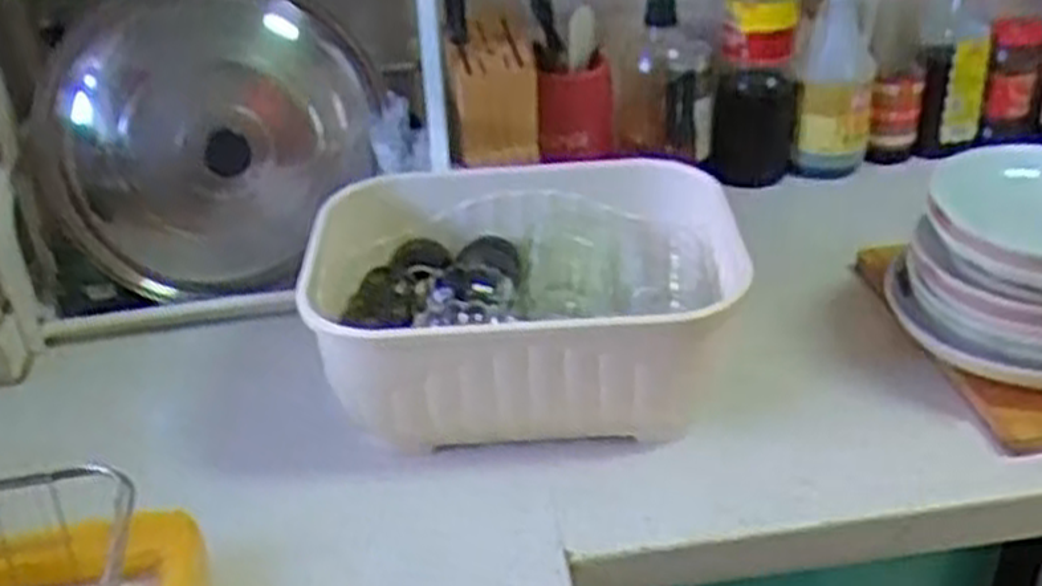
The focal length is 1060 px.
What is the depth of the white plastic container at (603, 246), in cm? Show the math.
Edge pixels: (294, 297), (754, 274)
Real size ≈ 37.5 cm
Apparent size = √((754 - 294)² + (297 - 274)²) = 461 px
Distance from the camera = focal length × real size / apparent size = 1060 × 37.5 / 461 = 86.2 cm
